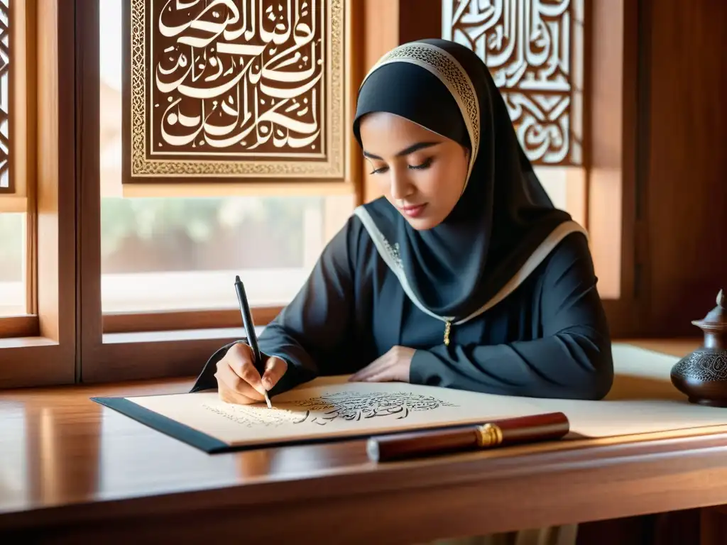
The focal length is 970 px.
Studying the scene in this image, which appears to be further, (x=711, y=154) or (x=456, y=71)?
(x=711, y=154)

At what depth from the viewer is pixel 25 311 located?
2.43 meters

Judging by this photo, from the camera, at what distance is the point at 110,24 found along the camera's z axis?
2.47 metres

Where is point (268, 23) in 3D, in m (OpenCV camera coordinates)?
(-0.25, -0.66, 2.55)

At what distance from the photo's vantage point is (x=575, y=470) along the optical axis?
5.30ft

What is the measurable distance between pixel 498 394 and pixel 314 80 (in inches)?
41.6

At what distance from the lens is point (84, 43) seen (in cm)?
225

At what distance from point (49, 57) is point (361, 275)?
2.94 ft

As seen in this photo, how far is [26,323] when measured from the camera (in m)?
2.40

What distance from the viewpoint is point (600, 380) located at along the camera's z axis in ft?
6.61

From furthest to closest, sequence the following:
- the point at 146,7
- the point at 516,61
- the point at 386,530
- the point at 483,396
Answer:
1. the point at 516,61
2. the point at 146,7
3. the point at 483,396
4. the point at 386,530

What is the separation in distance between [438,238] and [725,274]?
4.52 feet

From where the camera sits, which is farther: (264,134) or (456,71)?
(264,134)

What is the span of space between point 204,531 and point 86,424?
517 millimetres

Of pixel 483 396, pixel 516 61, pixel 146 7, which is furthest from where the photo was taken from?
pixel 516 61

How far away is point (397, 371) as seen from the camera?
211 cm

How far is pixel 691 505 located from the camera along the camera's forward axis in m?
1.76

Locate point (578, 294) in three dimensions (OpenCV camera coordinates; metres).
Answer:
(0.47, 0.05, 2.12)

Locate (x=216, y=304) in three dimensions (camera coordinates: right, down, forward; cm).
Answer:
(-41, 9, 270)

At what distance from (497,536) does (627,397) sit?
463 millimetres

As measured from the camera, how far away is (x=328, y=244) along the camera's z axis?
7.75 ft

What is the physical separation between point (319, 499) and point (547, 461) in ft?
1.33
